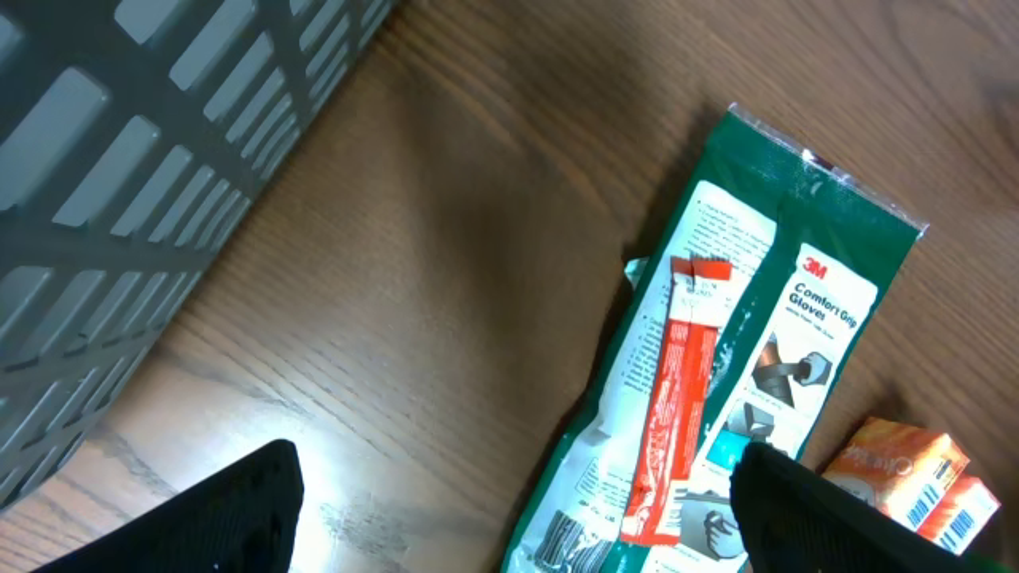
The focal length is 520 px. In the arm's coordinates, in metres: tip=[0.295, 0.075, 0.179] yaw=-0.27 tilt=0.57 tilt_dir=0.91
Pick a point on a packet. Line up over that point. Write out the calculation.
Packet: at (957, 519)
Where the gripper would land: (427, 372)
Error right in the picture ≈ 0.289 m
Error up in the picture ≈ -0.080 m
Picture right, in the arm's axes = (cos(yaw), sin(yaw)) = (cos(-0.27), sin(-0.27)) = (0.964, -0.267)
Picture up, in the arm's axes = (-sin(yaw), cos(yaw)) = (0.267, 0.964)
Move = error right · picture right + error up · picture up = 0.289 · (0.964, -0.267) + (-0.080) · (0.267, 0.964) = (0.257, -0.154) m
Target = tip + move = (0.295, 0.075) + (0.257, -0.154) = (0.552, -0.079) m
Length of the move = √(0.257² + (-0.154)²) = 0.300 m
Lined up to begin with (within 0.02 m)? 0.300 ≥ 0.02, so no
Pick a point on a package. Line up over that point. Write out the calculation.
Package: at (776, 215)
Where the gripper would land: (427, 372)
Error right in the picture ≈ 0.179 m
Error up in the picture ≈ 0.086 m
Picture right, in the arm's axes = (cos(yaw), sin(yaw)) = (cos(-0.27), sin(-0.27)) = (0.964, -0.267)
Picture up, in the arm's axes = (-sin(yaw), cos(yaw)) = (0.267, 0.964)
Move = error right · picture right + error up · picture up = 0.179 · (0.964, -0.267) + 0.086 · (0.267, 0.964) = (0.196, 0.035) m
Target = tip + move = (0.295, 0.075) + (0.196, 0.035) = (0.491, 0.110) m
Length of the move = √(0.196² + 0.035²) = 0.199 m
Lined up to begin with (within 0.02 m)? 0.199 ≥ 0.02, so no
